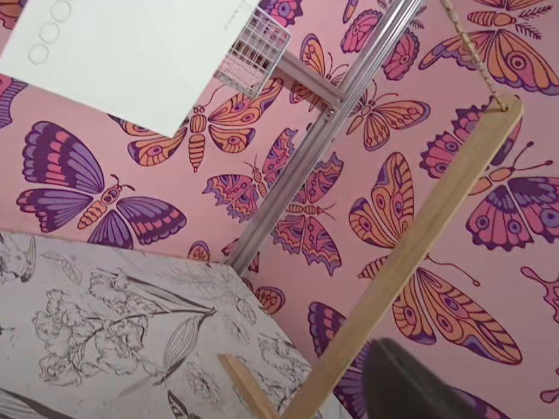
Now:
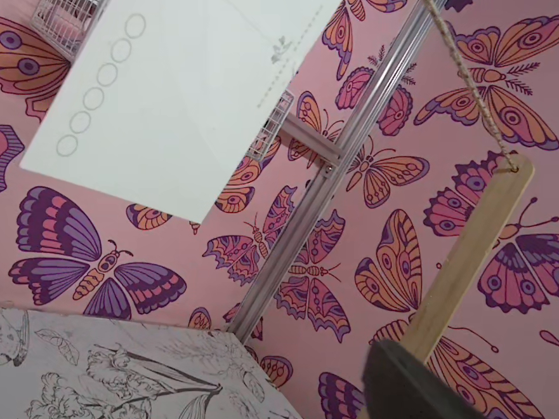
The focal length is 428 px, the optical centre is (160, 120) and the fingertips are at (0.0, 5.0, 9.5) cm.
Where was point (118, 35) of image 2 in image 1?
out of view
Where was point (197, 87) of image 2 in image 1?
[162, 9]
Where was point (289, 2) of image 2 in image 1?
out of view
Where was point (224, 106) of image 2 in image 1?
[189, 25]
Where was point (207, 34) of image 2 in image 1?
out of view
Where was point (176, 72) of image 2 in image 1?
out of view
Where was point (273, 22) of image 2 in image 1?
out of view
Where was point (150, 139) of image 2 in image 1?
[117, 57]
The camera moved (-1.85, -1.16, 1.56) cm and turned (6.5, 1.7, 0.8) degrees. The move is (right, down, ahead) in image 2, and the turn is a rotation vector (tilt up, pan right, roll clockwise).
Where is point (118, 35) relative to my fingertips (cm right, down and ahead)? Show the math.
In image 1: out of view, so can't triangulate
Estimated depth ≈ 13.3 cm
Right of the camera = (x − centre x) × depth / focal length = (118 − 160) × 13.3 / 428 = -1.3 cm
Down from the camera = (y − centre y) × depth / focal length = (35 − 120) × 13.3 / 428 = -2.6 cm
Offset = (right, down, depth) − fingertips = (-1.3, -2.6, 13.3) − (0.0, 5.0, 9.5) = (-1.3, -7.6, 3.8) cm
Is that point where the fingertips would close? no
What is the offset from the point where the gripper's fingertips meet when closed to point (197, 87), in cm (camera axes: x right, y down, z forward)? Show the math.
In image 1: (162, 9)
Lens distortion: small
With the camera's turn undone = (162, 9) rotated by (-6.5, -1.7, -0.8) degrees = (148, 60)
Disparity in x = 148 − 197 = -49 px
Pixels from centre = 148 − 160 = -12 px
Depth = (focal length × move right − pixels from centre × move ahead) / disparity = (428 × (-1.85) − (-12) × 1.56) / (-49) = (-791.8 − (-18.72)) / (-49) = -773.08 / (-49) = 15.8 cm
Right of the camera = (x − centre x) × depth / focal length = (197 − 160) × 15.8 / 428 = 1.4 cm
Down from the camera = (y − centre y) × depth / focal length = (87 − 120) × 15.8 / 428 = -1.2 cm
Offset = (right, down, depth) − fingertips = (1.4, -1.2, 15.8) − (0.0, 5.0, 9.5) = (1.4, -6.2, 6.3) cm
Is that point where the fingertips would close? no
